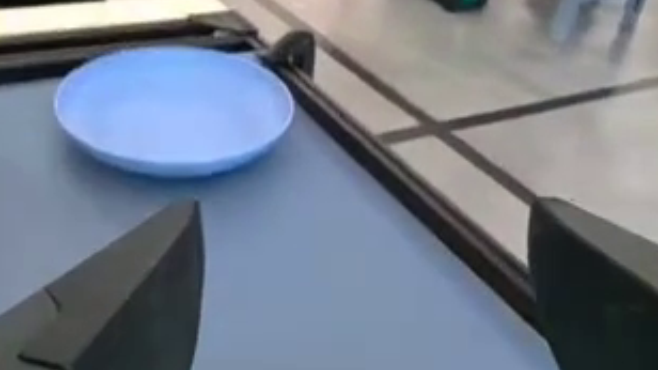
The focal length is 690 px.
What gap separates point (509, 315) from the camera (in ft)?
1.532

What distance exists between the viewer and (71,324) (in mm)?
66

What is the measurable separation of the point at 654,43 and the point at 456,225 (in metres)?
3.870

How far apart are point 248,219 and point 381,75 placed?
2616 mm

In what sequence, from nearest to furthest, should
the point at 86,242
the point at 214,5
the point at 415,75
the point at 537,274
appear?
the point at 537,274, the point at 86,242, the point at 214,5, the point at 415,75

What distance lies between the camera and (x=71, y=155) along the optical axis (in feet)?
1.804

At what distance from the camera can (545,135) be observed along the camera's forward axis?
2.807 m

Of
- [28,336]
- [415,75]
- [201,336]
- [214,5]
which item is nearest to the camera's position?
[28,336]

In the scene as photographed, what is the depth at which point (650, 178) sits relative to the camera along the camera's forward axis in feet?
8.710

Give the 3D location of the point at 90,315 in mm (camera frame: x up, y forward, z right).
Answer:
(-13, 68, -23)

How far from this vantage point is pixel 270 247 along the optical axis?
49.0 cm

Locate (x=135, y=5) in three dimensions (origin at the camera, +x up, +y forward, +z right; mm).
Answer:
(216, 809, -233)

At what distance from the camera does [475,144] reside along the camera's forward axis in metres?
2.671

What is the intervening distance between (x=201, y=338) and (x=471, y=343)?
164 mm

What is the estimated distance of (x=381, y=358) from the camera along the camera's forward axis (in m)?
0.419

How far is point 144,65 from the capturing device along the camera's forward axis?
2.182 ft

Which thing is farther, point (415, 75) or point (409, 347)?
point (415, 75)

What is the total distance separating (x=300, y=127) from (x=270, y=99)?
4.4 centimetres

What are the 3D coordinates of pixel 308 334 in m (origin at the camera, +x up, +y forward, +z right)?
(-0.089, 0.427, -0.013)

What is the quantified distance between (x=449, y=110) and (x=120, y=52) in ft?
7.578

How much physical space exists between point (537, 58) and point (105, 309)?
11.954 ft
